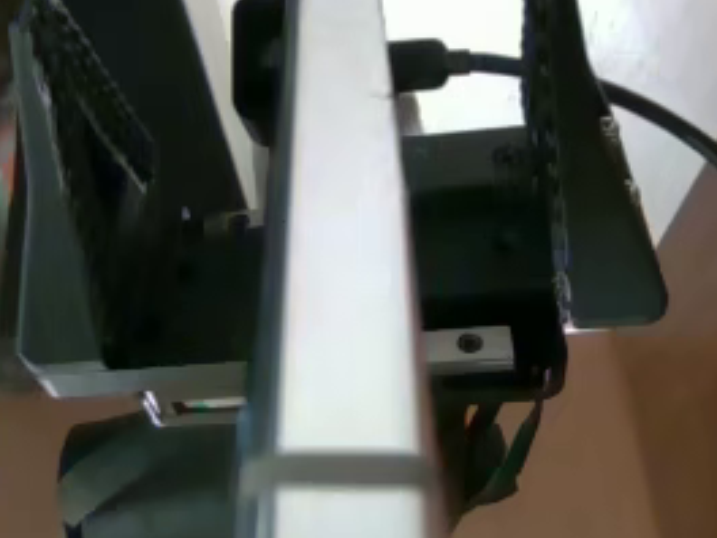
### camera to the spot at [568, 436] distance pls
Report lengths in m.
Close to 1.001 m.

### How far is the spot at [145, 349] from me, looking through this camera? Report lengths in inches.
About 8.1 in from the camera.

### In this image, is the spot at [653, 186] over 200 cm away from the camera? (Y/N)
N.

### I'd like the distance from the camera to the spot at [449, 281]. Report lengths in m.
0.225 m or so.

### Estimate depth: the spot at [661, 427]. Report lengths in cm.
Close to 91.9 cm.

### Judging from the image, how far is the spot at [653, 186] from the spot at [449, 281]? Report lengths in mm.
approx 593 mm

